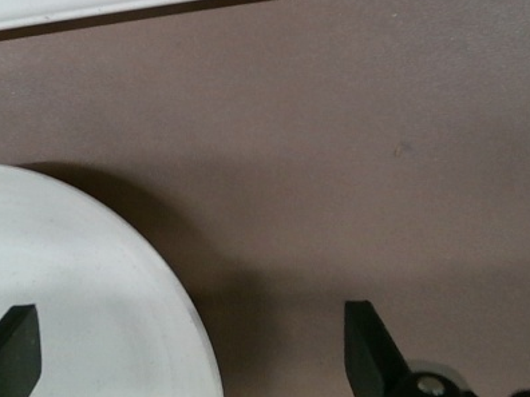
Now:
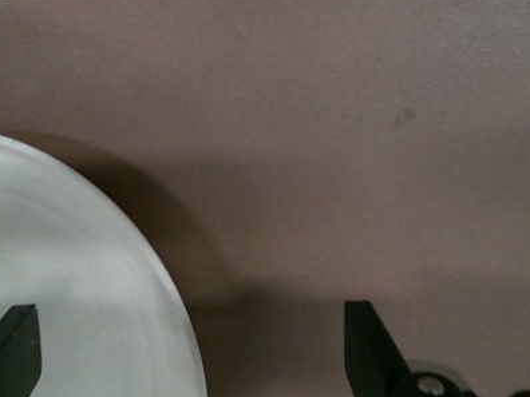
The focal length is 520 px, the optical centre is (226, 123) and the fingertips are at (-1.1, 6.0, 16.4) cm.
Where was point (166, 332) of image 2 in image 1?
[175, 324]
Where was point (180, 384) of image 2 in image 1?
[191, 371]
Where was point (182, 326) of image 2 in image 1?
[191, 320]
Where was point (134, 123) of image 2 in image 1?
[150, 151]
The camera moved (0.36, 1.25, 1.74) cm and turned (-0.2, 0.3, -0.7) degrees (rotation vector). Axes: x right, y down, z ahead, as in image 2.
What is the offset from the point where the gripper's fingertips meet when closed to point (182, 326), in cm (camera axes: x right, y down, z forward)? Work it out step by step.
Same point in image 1: (191, 320)
Lens distortion: small
Without the rotation = (191, 320) rotated by (0.2, -0.3, 0.7) degrees = (186, 318)
Disparity in y = 318 − 326 = -8 px, too small to triangulate
Depth by eye ≈ 17.2 cm
Right of the camera = (x − centre x) × depth ÷ focal length = (182 − 226) × 17.2 ÷ 520 = -1.5 cm
Down from the camera = (y − centre y) × depth ÷ focal length = (326 − 123) × 17.2 ÷ 520 = 6.7 cm
From the fingertips = (right, down, depth) − fingertips = (-1.5, 6.7, 17.2) − (-1.1, 6.0, 16.4) = (-0.4, 0.7, 0.8) cm
Between the fingers? maybe
